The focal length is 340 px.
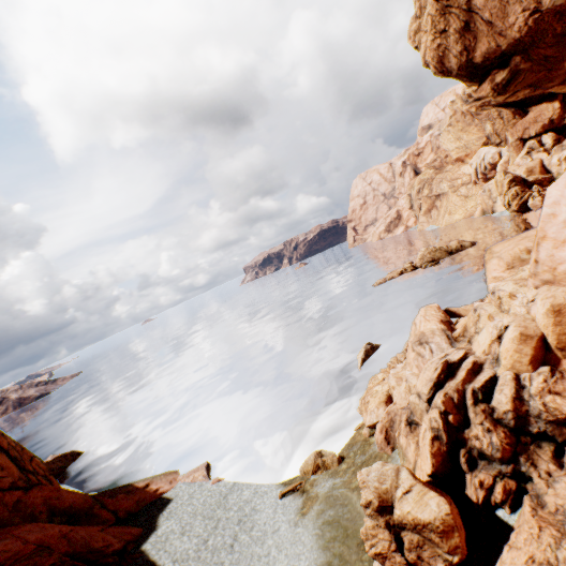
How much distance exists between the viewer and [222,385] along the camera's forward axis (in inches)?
1686

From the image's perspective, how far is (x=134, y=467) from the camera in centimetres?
3132

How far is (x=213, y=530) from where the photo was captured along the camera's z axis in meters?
17.0

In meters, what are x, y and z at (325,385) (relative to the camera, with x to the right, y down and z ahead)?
(3.73, 8.85, 29.44)

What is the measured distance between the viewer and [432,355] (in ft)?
53.2

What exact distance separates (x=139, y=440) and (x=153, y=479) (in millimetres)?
13728

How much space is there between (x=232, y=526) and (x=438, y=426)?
1136 cm

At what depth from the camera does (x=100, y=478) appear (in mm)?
32597

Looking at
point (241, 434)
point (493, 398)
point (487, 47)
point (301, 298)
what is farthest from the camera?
point (301, 298)

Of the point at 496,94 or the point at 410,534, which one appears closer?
the point at 410,534

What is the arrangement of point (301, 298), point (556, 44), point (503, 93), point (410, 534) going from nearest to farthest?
point (410, 534) < point (556, 44) < point (503, 93) < point (301, 298)

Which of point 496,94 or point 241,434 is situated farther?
point 496,94

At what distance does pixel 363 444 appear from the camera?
62.2 ft

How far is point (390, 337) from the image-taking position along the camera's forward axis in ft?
108

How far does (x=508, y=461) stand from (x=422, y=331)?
676cm

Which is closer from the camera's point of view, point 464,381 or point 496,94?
point 464,381

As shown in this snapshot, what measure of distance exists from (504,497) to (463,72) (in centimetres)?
4195

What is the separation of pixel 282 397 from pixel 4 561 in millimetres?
20202

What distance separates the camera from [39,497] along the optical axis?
20.7 meters

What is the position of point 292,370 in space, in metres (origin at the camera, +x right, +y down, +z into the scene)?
(1.07, 9.36, 36.64)

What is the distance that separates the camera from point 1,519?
1882cm

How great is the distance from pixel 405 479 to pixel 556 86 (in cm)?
4761

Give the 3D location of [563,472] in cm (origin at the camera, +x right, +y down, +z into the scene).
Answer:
(918, 620, 1077)
